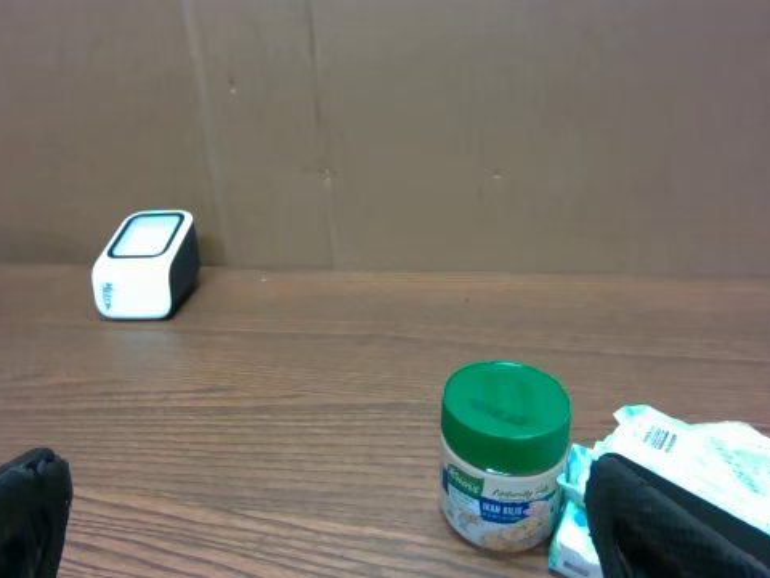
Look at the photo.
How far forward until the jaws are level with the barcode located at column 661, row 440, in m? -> 0.137 m.
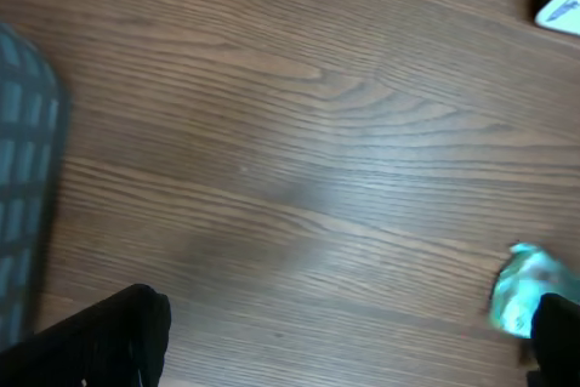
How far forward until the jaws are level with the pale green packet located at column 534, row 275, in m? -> 0.206 m.
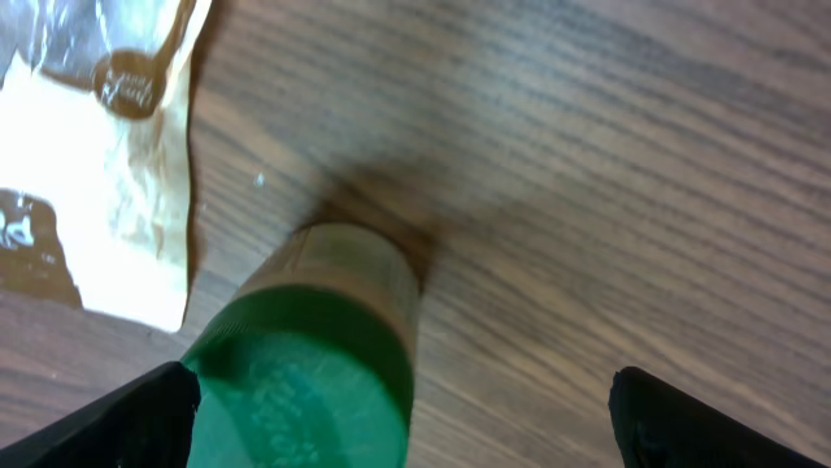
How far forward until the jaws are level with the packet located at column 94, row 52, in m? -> 0.074 m.
